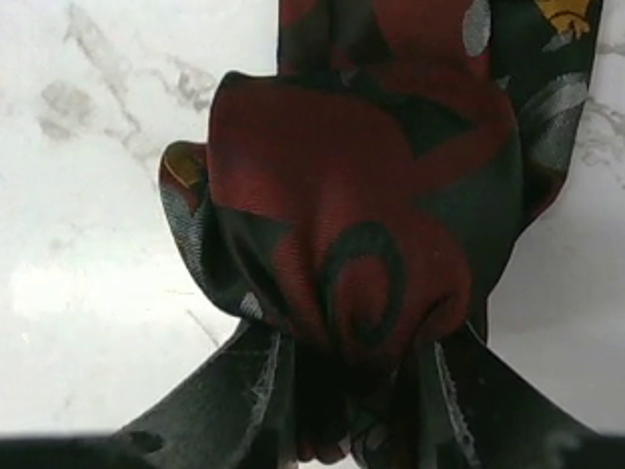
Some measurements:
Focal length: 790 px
Camera-to-pixel (551,9) range (mm)? Answer: 144 mm
Let me know the depth of pixel (389,347). Give it in mm. Answer: 111 mm
Quick check: how far is pixel (491,209) from pixel (331,421) (mm)? Answer: 41 mm
camera to pixel (473,221) distance pls
Give it in mm. Answer: 114 mm
Estimate how far from the lens pixel (491,209) is. Give it in mm. Answer: 116 mm
dist pixel (427,277) to pixel (389,347) (mm)? Answer: 11 mm
What's the distance from my viewpoint to pixel (331,421) (mm)? Answer: 122 mm
